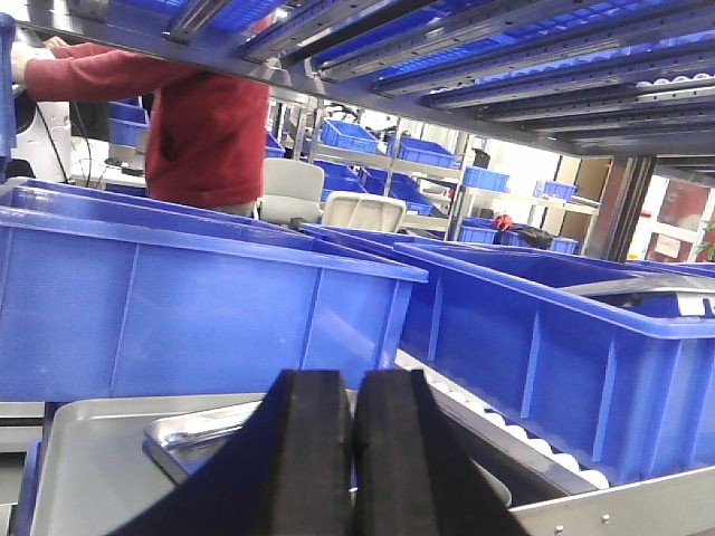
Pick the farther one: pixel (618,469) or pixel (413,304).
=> I'd go with pixel (413,304).
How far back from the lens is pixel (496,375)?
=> Pixel (496,375) sits about 27.0in away.
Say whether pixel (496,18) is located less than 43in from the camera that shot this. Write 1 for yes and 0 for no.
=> 1
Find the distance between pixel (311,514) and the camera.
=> About 3.0in.
